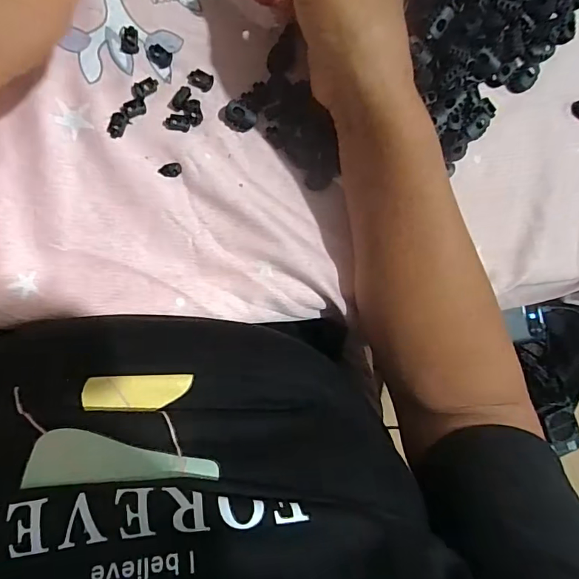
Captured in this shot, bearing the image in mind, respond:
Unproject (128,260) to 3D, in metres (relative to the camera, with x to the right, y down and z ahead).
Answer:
(-0.107, -0.019, 0.292)

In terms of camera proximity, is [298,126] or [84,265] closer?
[84,265]

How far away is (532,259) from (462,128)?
0.115 meters

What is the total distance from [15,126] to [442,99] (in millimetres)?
290

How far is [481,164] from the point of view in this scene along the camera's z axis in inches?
13.96

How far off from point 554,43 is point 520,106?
53mm

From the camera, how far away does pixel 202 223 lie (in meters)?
0.304

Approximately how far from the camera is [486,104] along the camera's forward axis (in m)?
0.347

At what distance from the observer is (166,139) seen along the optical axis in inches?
11.80

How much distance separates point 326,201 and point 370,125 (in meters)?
0.075

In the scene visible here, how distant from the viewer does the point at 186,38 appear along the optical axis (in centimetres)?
30.7

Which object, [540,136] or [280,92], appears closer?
[280,92]

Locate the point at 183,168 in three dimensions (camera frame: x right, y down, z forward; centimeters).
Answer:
(-7.2, -8.2, 30.1)

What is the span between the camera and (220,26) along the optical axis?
311 millimetres

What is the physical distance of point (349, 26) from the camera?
9.22 inches

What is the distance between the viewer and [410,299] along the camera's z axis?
0.950 feet

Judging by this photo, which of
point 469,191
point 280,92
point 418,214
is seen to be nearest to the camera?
point 418,214

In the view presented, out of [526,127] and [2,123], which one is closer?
[2,123]

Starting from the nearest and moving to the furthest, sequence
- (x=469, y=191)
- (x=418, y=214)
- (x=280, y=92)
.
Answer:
(x=418, y=214), (x=280, y=92), (x=469, y=191)

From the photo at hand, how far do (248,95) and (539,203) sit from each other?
0.238 m

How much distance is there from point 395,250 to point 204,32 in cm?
19.8

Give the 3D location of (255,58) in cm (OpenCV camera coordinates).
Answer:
(-2.4, -16.1, 31.4)

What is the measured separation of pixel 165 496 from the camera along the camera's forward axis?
0.170 meters
